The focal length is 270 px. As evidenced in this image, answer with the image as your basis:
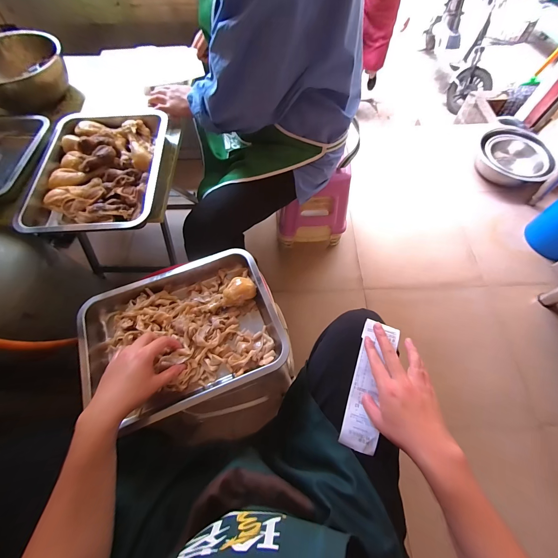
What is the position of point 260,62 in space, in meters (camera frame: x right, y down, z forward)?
(-0.034, -0.393, 0.482)

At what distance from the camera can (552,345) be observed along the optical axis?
2.950ft

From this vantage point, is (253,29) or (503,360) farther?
(503,360)

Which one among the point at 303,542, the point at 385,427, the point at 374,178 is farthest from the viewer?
the point at 374,178

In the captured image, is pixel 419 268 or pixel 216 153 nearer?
pixel 216 153

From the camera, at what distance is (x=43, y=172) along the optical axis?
58.1 centimetres

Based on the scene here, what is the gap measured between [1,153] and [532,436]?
1.816 m

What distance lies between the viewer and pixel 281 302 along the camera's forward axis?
115.1 centimetres

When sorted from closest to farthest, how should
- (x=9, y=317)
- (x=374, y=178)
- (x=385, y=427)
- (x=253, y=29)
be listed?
(x=385, y=427) → (x=253, y=29) → (x=9, y=317) → (x=374, y=178)

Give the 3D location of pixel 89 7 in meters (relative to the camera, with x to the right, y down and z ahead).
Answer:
(-0.663, -0.946, 0.925)

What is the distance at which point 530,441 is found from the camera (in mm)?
886

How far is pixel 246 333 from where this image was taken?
20.57 inches

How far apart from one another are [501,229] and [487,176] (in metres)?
0.311

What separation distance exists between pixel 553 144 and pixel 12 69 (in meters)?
2.235

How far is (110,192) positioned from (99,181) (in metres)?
0.045

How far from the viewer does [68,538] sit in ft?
1.036

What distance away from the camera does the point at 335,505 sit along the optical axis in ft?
1.246

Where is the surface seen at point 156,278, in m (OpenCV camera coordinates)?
(-0.257, -0.001, 0.557)

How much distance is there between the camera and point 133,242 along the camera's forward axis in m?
1.135

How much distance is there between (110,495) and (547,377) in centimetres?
123.8

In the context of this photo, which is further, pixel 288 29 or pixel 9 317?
pixel 9 317

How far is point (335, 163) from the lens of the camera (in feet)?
2.410

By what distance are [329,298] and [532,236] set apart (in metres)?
0.965
